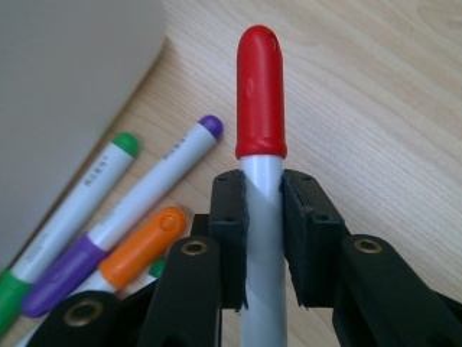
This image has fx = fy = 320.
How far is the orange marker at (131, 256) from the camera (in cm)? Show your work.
True size ≈ 1.6 cm
Edges: (121, 244), (143, 269)
Size in the image = √((143 - 121)² + (269 - 244)²) = 33 px
Depth = focal length × true size / size in the image = 320 × 1.6 / 33 = 15.5 cm
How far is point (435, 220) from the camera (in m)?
0.161
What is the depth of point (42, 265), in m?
0.151
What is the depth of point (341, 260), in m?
0.070
